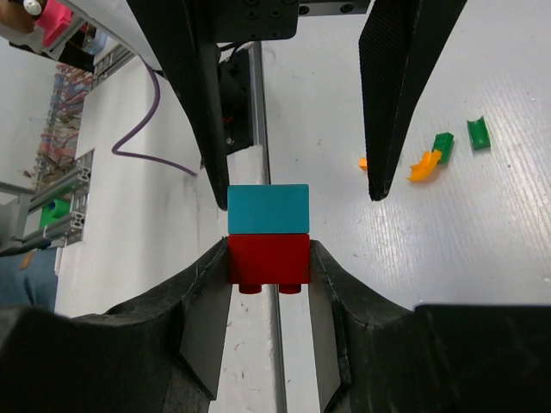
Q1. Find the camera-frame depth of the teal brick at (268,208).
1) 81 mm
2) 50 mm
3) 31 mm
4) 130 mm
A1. 4)

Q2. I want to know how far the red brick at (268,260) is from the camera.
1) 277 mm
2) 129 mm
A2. 2)

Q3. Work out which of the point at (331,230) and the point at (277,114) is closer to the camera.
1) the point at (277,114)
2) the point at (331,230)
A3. 2)

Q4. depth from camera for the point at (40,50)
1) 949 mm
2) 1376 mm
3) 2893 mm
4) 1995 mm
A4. 2)

